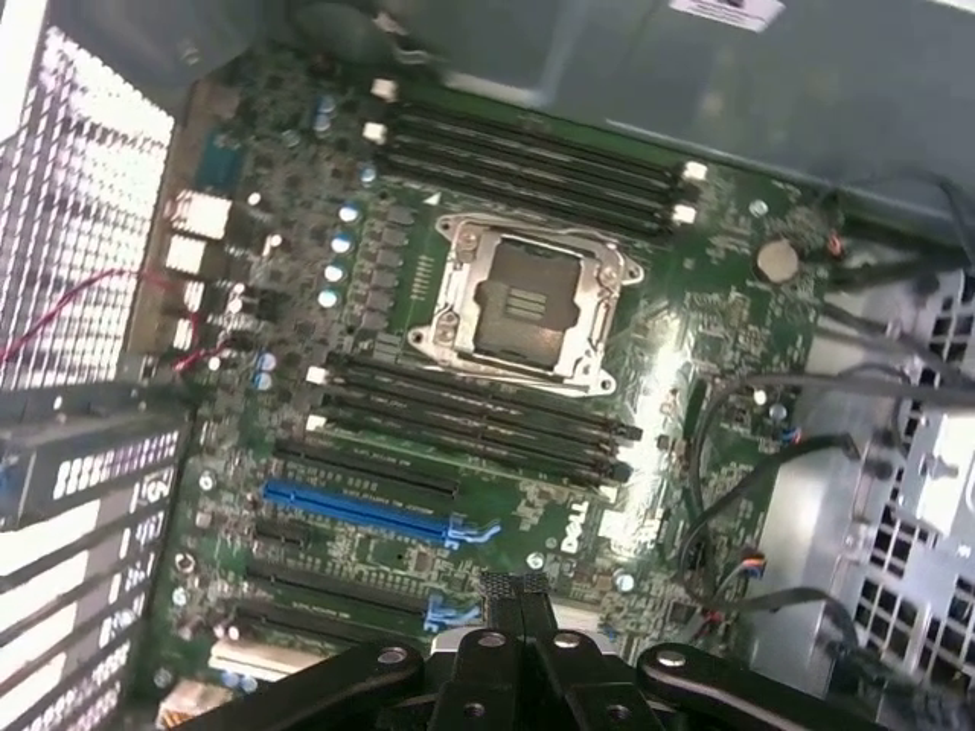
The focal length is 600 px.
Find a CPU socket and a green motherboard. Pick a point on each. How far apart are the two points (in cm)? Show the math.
CPU socket: at (529, 293), depth ≈ 29.1 cm
Green motherboard: at (337, 410), depth ≈ 28.7 cm
Difference across the image ≈ 10.8 cm
Depth difference = 29.1 − 28.7 = 0.4 cm
Distance = √(difference across the image² + depth difference²) = √(10.8² + 0.4²) = 10.8 cm
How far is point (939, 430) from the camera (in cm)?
21.9
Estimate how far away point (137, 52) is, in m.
0.21
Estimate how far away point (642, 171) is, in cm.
28.8
